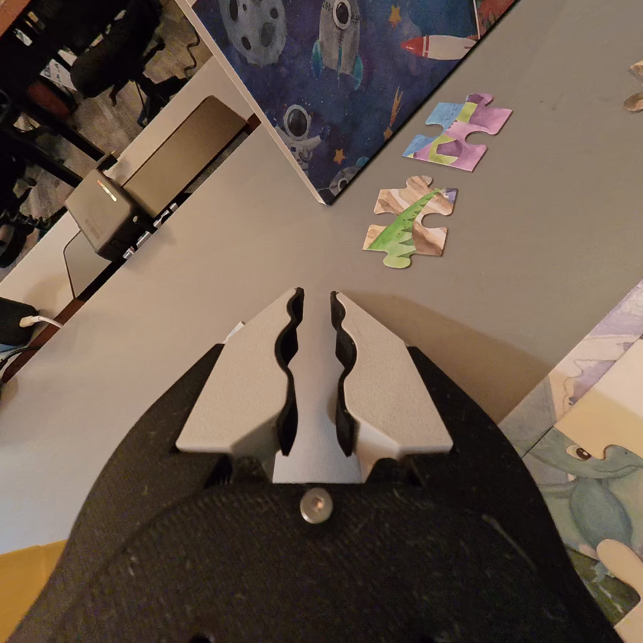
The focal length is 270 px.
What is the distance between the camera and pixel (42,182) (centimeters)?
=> 241.4 centimeters
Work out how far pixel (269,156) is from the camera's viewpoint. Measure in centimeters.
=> 23.5 centimeters
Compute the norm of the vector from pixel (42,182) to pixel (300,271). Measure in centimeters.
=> 355.0 centimeters
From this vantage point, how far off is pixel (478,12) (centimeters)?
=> 17.4 centimeters
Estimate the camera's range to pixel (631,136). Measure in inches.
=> 5.3 inches
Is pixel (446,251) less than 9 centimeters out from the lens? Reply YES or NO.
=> NO
